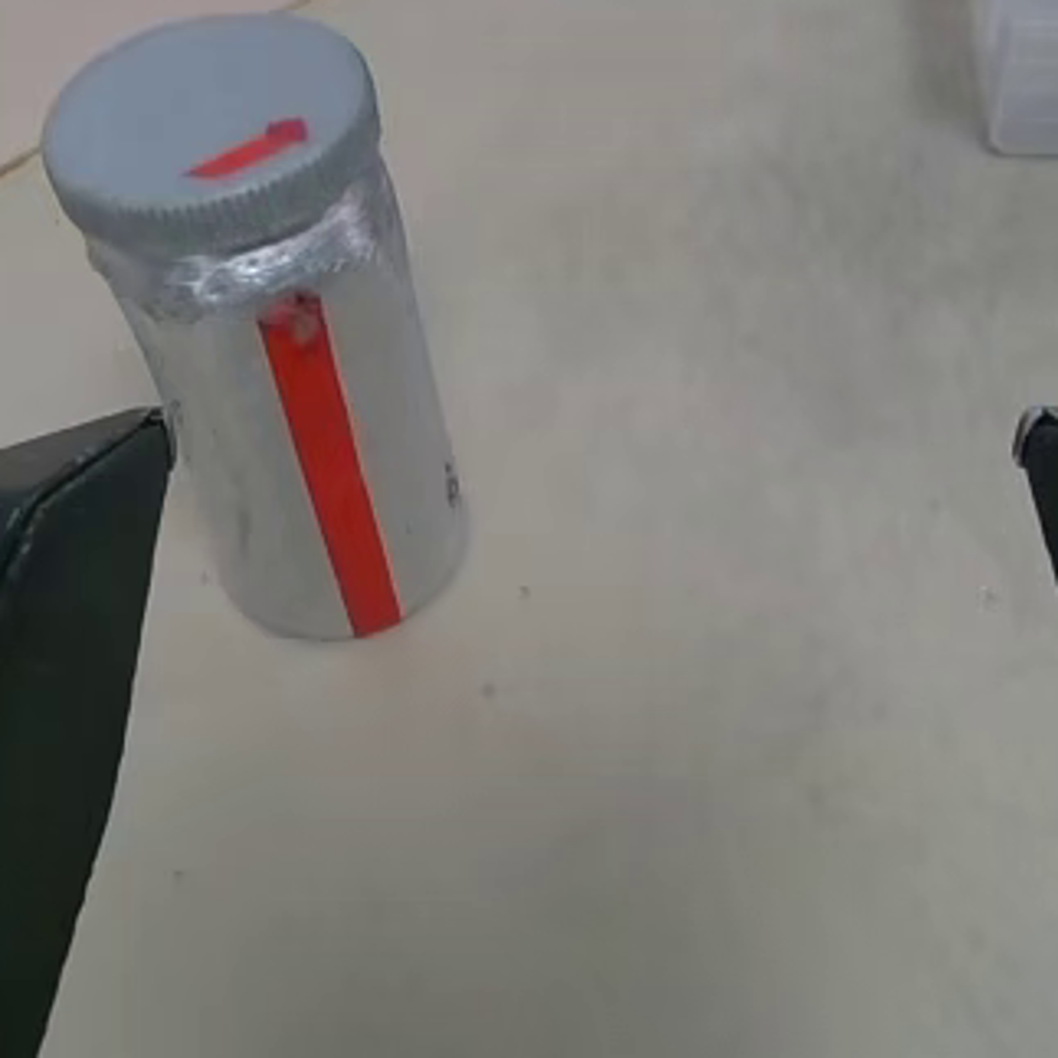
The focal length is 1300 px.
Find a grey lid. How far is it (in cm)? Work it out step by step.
Position in the image: (211, 135)
Edge pixels: (47, 174), (371, 93)
Size in pixels = sqrt((371 - 47)**2 + (174 - 93)**2) = 334 px
Physical size ~ 4.8 cm
Distance from the camera = focal length * physical size / size in pixels = 1300 * 4.8 / 334 = 18.7 cm
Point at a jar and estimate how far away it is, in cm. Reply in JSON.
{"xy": [306, 450], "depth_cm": 21.0}
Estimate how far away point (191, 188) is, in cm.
17.8
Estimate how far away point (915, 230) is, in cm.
30.1
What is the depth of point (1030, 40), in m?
0.30
